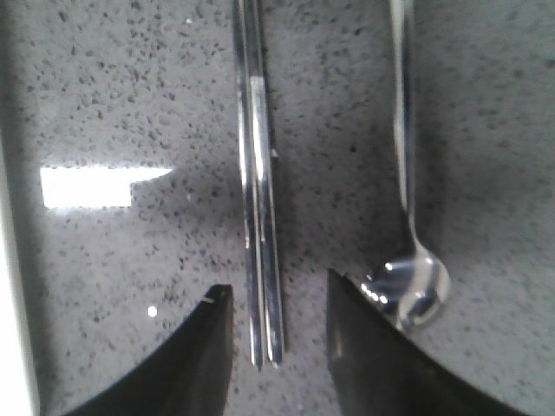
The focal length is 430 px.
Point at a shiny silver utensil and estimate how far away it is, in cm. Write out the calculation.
Position in the image: (255, 146)
Opposite edges: (243, 183), (271, 182)
Apparent size = √((271 - 243)² + (183 - 182)²) = 28 px
True size ≈ 1.1 cm
Distance from the camera = focal length · true size / apparent size = 430 · 1.1 / 28 = 16.9 cm
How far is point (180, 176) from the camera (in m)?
0.159
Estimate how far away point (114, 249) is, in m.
0.164
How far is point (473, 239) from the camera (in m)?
0.174
